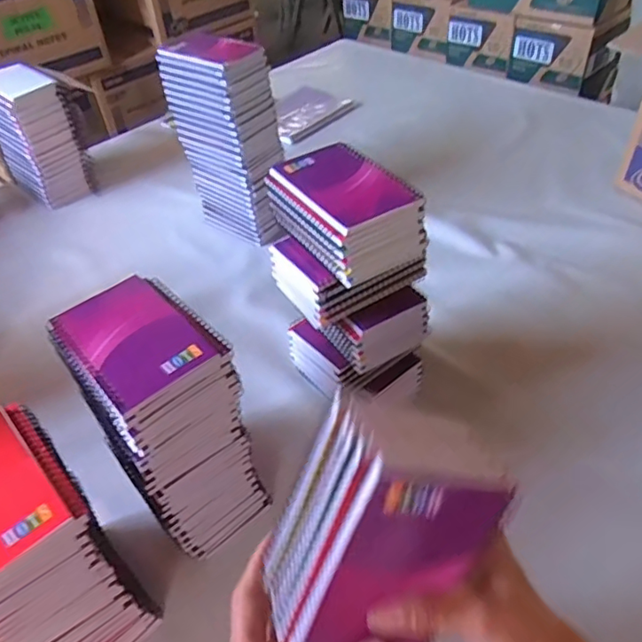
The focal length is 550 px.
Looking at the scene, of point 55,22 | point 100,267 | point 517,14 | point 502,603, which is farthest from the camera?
point 517,14

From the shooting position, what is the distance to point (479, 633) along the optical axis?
0.299 metres

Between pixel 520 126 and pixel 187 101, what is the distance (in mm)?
681

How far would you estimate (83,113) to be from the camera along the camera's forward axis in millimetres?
1588

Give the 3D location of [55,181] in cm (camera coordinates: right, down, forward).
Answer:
(-46.3, -24.4, 96.5)

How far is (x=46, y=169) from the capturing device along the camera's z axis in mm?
939

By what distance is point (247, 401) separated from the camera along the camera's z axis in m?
0.701

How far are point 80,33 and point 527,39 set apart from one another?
129.3 centimetres

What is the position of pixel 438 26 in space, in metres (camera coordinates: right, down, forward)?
(0.392, -0.983, 1.845)

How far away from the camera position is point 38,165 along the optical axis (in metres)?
0.925

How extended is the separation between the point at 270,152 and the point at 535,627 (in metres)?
0.710

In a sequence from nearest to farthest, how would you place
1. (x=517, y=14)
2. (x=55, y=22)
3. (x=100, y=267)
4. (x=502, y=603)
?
(x=502, y=603)
(x=100, y=267)
(x=55, y=22)
(x=517, y=14)

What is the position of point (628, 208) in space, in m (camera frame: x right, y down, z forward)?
(0.492, -0.179, 0.885)

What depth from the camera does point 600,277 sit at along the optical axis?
31.55 inches

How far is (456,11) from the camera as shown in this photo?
176.3 cm

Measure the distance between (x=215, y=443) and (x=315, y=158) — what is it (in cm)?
27.7

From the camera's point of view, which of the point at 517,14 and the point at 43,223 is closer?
the point at 43,223

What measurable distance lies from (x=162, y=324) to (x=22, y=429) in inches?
5.12

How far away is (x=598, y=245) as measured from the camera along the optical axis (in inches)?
32.46

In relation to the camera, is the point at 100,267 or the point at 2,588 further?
the point at 100,267

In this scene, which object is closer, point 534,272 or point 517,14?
point 534,272

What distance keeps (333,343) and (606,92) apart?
1.553 meters

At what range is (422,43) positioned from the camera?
1.942m
